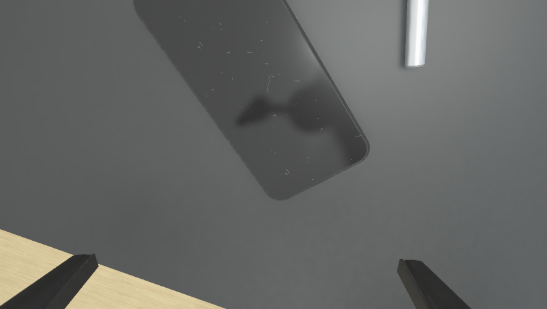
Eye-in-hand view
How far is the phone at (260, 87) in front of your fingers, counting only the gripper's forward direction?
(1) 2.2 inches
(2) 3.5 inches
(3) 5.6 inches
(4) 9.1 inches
(2) 3.5 inches
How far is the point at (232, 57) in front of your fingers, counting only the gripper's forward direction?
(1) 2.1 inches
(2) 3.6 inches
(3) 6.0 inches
(2) 3.6 inches
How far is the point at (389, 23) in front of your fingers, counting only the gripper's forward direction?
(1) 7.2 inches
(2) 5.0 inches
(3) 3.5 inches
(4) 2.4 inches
(3) 3.5 inches
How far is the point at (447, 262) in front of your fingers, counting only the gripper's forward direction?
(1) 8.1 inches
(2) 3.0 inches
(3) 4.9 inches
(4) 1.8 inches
(2) 3.0 inches
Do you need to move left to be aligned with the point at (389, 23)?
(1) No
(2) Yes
(1) No
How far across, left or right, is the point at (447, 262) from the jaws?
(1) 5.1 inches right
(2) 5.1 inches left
(1) 5.1 inches right
